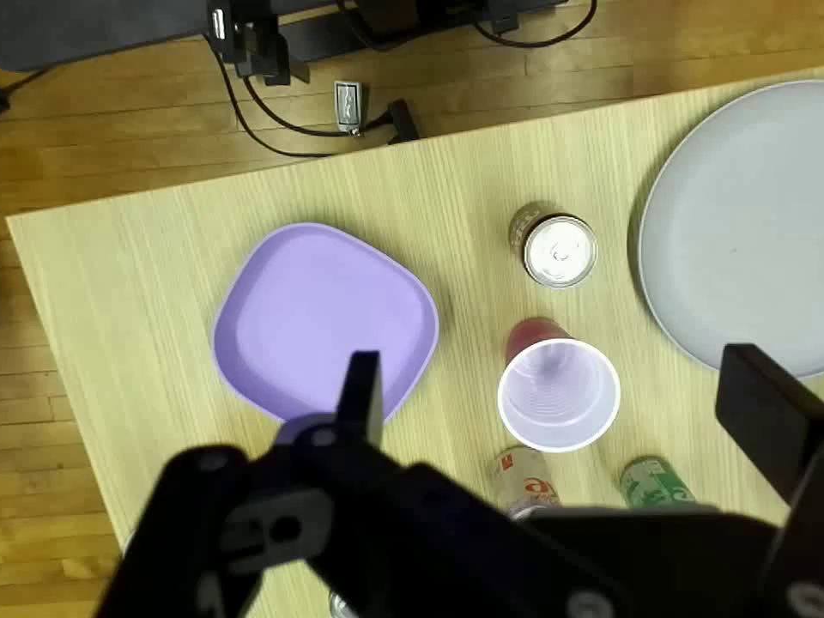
### I'm about to grab the purple square plate at (326, 301). How wide is it, in centimetres?
18.6 cm.

### how far is the cup at (559, 393) from the purple square plate at (326, 301) in real life
Answer in centimetres.
22.5 cm.

### Of the cup at (559, 393) and the can at (551, 237), which sits deeper in the scene?
The cup.

### In three-dimensional space, how far apart are the grey plate at (795, 217) and the can at (551, 237), in centimetres?
25.8 cm.

